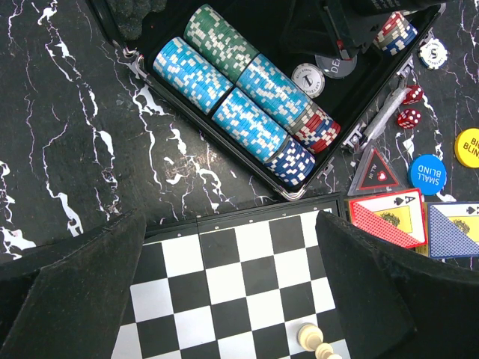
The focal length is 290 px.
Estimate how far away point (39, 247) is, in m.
0.281
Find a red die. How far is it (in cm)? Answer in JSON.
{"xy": [415, 95], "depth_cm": 34.1}
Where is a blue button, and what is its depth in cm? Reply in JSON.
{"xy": [426, 175], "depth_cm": 35.4}
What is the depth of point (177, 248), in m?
0.284
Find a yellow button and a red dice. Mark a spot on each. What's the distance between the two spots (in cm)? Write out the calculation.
Yellow button: pixel (466, 147), depth ≈ 36.5 cm
Red dice: pixel (409, 117), depth ≈ 33.9 cm
Offset in the image plane ≈ 9.4 cm
Depth offset = 36.5 − 33.9 = 2.6 cm
Total distance = √(offset in the image plane² + depth offset²) = √(9.4² + 2.6²) = 9.8 cm
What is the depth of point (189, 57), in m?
0.265
